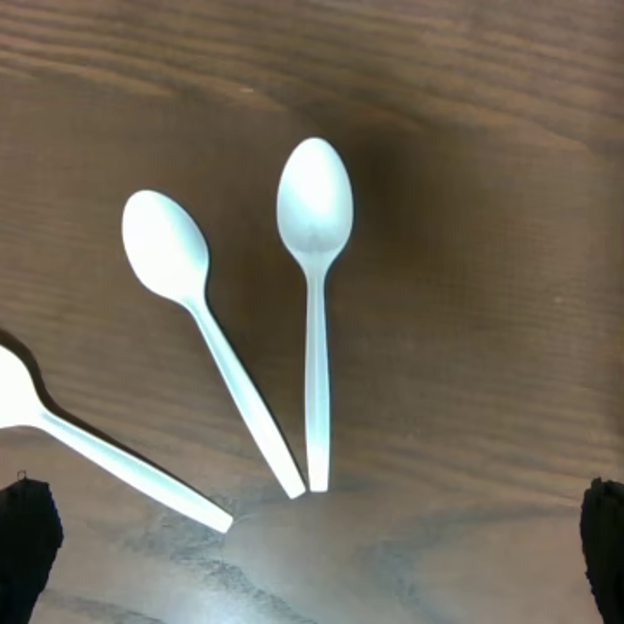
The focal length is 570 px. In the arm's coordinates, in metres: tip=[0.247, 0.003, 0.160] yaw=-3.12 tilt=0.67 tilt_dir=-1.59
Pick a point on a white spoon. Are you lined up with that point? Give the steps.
White spoon: pixel (314, 189)
Spot straight below the gripper: (298, 462)
Gap right in the image ≈ 0.006 m
Gap up in the image ≈ 0.131 m
Image right, in the arm's axes = (cos(yaw), sin(yaw)) = (cos(-3.12), sin(-3.12)) = (-1.000, -0.022)
Image up, in the arm's axes = (-sin(yaw), cos(yaw)) = (0.022, -1.000)
Move = gap right × image right + gap up × image up = 0.006 × (-1.000, -0.022) + 0.131 × (0.022, -1.000) = (-0.003, -0.131) m
New position = tip + move = (0.247, 0.003) + (-0.003, -0.131) = (0.244, -0.128) m
Distance to move = √((-0.003)² + (-0.131)²) = 0.131 m
Lined up (within 0.02 m)? 0.131 ≥ 0.02, so no
